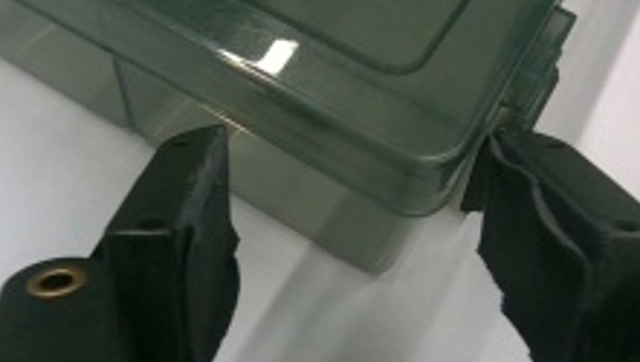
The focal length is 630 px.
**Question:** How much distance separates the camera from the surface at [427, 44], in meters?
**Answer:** ~0.105 m

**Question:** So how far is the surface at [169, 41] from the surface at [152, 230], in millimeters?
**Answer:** ~42 mm

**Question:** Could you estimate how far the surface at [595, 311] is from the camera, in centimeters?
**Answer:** ~7.0 cm

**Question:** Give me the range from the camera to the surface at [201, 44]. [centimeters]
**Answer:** ~9.9 cm

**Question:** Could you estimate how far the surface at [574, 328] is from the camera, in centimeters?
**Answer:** ~7.2 cm

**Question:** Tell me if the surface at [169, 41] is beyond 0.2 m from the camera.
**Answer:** no

